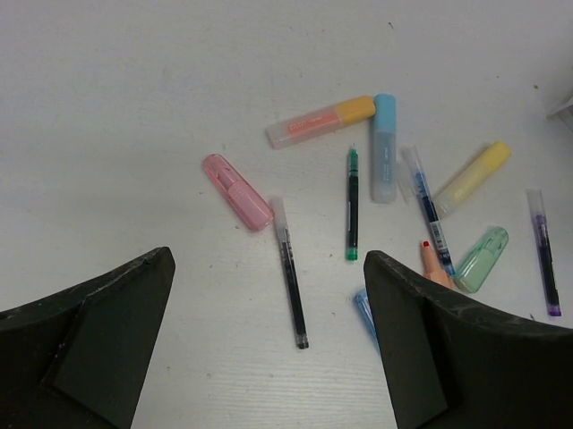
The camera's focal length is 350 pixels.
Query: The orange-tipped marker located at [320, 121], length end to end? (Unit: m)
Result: Maybe 0.119 metres.
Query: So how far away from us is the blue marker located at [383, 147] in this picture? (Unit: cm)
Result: It's roughly 36.5 centimetres from the lens.
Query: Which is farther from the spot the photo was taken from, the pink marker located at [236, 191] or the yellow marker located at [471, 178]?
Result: I think the yellow marker.
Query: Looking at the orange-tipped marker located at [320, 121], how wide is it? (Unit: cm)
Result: I'd estimate 2.4 centimetres.
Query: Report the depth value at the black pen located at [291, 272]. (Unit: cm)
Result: About 32.6 centimetres from the camera.
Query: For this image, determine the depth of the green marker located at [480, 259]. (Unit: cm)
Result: About 36.3 centimetres from the camera.
